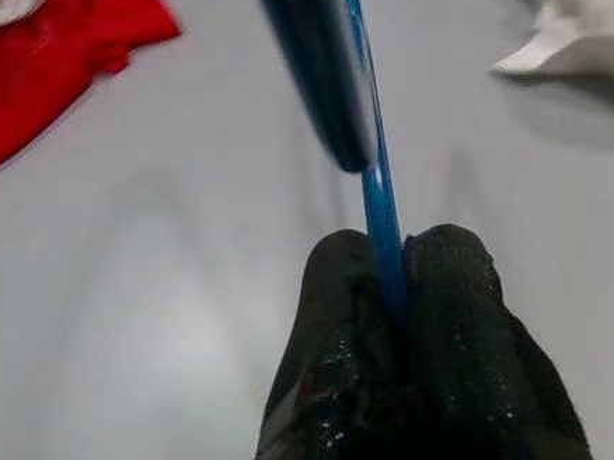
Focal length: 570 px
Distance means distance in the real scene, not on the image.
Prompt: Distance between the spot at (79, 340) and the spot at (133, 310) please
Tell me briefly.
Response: Somewhere around 19 mm.

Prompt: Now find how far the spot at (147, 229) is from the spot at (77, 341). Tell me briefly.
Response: About 50 mm apart.

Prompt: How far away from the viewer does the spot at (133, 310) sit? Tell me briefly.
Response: 197 mm or so.

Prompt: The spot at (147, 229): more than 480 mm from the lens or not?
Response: No.

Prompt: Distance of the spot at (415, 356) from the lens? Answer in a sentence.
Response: That's 67 mm.

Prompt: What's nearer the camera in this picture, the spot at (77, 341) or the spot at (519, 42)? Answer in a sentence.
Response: The spot at (77, 341) is closest.

